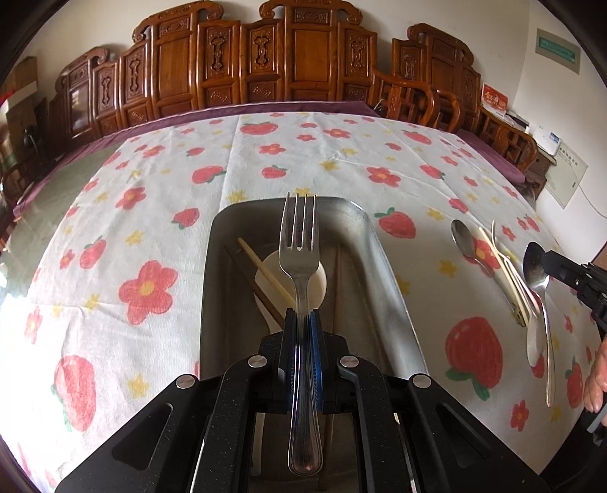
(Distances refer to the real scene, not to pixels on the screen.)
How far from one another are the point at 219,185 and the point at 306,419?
0.287m

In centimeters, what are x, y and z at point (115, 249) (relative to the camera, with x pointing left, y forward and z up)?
(22.2, 21.1, 1.0)

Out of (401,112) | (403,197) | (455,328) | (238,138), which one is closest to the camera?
(455,328)

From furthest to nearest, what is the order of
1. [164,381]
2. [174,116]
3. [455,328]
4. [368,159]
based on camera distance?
[174,116], [368,159], [455,328], [164,381]

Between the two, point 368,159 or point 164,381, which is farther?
point 368,159

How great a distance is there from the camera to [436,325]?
0.178 metres

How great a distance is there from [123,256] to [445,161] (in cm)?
58.2

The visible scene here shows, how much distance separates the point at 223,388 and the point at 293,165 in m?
0.315

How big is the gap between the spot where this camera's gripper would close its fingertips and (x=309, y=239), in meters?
0.052

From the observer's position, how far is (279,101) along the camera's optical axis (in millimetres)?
975

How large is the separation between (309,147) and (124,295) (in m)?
0.351

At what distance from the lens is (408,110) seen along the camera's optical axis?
709 mm

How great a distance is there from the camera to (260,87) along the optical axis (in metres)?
0.910

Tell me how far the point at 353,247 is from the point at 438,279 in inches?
3.89

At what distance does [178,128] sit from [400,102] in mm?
831

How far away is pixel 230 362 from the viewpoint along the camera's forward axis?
151 millimetres

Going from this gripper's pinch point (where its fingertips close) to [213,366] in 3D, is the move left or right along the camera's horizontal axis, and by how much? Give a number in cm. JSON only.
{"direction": "left", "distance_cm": 5.3}

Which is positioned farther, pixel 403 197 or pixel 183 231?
pixel 403 197

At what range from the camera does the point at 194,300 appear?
0.183m

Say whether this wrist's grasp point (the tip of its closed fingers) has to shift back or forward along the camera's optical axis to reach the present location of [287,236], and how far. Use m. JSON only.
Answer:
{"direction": "forward", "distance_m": 0.022}

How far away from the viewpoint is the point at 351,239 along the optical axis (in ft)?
0.680

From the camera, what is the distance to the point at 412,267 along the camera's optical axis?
0.717ft

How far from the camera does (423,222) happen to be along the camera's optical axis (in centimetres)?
26.4

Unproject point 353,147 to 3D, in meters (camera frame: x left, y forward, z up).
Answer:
(-0.090, 0.380, 0.199)

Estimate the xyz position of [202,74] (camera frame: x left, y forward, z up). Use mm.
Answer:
(495, 805, 904)

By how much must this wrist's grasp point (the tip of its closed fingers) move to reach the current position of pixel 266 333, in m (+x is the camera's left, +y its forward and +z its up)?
(0.027, 0.038, -0.022)
